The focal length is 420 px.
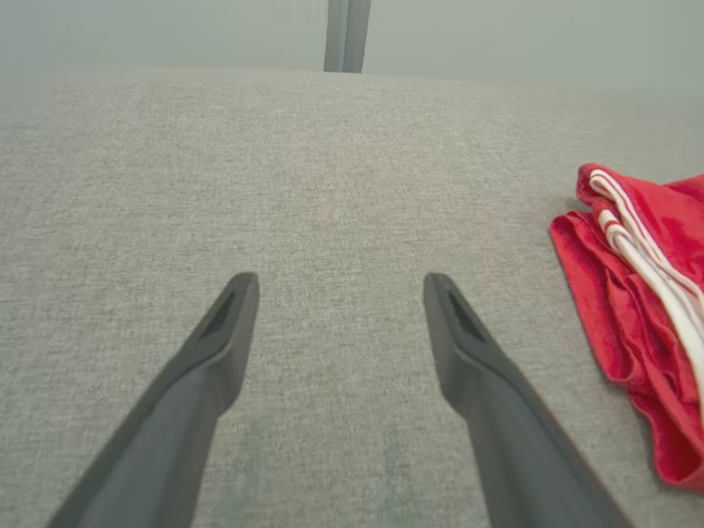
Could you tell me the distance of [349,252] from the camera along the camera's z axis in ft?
0.653

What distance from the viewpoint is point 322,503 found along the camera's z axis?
129mm

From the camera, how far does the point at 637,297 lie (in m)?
0.187

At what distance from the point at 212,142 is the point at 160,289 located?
0.121 metres

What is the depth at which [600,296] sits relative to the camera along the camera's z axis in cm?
19.6

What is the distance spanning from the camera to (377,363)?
0.530 feet

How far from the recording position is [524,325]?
0.597ft

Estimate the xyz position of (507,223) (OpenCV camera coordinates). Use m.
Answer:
(0.084, -0.022, 0.228)

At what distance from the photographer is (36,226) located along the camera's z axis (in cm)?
18.6

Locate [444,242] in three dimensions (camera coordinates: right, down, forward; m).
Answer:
(0.046, -0.011, 0.211)

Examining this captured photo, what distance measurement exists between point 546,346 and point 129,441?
0.162 meters

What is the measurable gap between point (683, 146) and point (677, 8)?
653mm

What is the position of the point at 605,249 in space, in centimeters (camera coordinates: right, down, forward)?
(12.4, -0.7, 20.9)

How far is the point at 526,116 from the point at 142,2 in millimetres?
560

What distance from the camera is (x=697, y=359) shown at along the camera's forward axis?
160 mm

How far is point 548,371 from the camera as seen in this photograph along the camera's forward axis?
6.66 inches

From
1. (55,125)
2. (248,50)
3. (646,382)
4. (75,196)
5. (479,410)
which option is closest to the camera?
(479,410)

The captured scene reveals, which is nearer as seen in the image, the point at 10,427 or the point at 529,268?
the point at 10,427

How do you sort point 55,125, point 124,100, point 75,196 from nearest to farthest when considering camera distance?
point 75,196
point 55,125
point 124,100

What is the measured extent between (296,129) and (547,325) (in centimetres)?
19.4

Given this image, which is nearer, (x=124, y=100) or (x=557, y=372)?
(x=557, y=372)

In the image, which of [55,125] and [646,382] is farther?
[55,125]

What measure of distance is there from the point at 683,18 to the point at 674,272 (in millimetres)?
888
